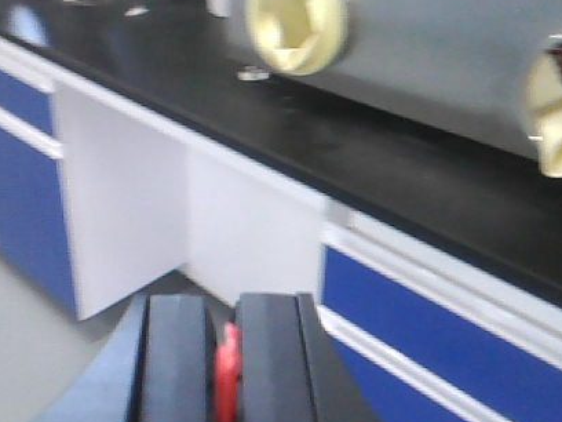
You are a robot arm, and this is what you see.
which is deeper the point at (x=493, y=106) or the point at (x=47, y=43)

The point at (x=47, y=43)

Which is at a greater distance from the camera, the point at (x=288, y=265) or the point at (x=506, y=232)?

The point at (x=288, y=265)

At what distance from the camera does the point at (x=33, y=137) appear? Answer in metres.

1.349 m

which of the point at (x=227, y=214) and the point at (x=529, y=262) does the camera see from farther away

The point at (x=227, y=214)

